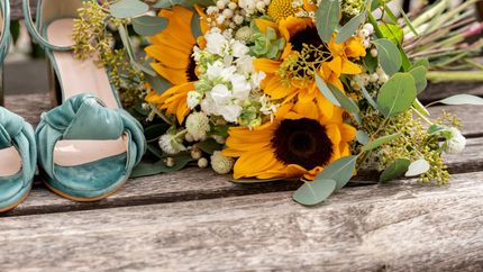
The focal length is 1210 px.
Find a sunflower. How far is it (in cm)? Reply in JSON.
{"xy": [290, 143], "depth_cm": 110.1}
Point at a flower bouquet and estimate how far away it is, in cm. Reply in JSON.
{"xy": [266, 37], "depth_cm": 107.3}
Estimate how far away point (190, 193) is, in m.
1.104
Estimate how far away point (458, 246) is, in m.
1.021
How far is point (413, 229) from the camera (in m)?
1.027
